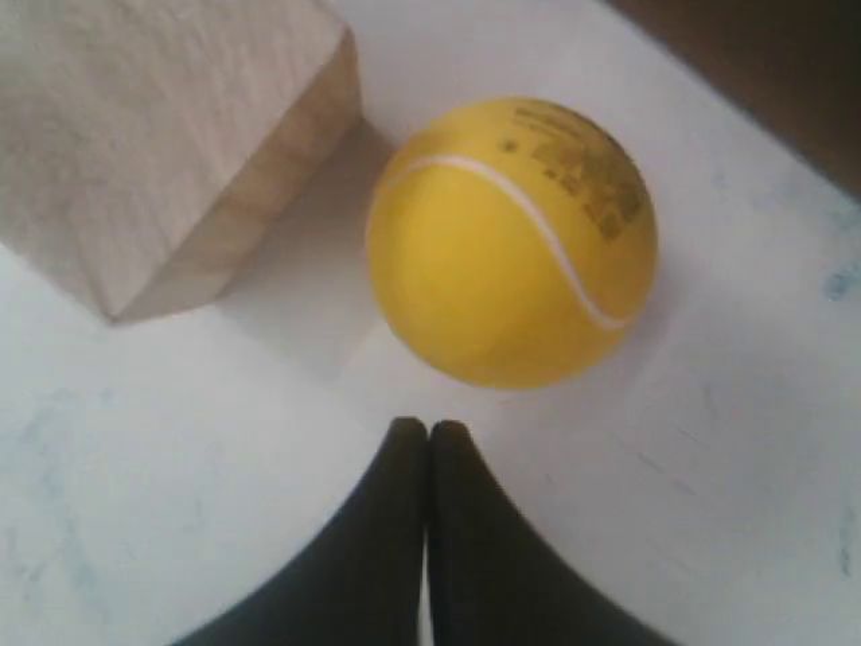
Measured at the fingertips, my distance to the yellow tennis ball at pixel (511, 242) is 4.5 centimetres.
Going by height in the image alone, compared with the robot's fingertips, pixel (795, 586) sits lower.
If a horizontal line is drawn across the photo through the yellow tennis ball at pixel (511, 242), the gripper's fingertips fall below it.
